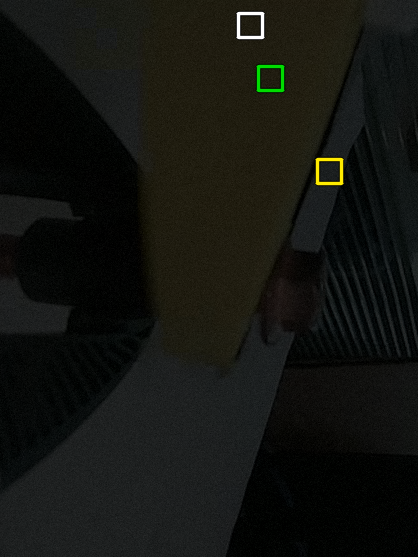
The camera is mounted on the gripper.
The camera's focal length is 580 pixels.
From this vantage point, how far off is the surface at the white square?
Approx. 74mm.
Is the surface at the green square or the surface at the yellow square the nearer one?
The surface at the green square.
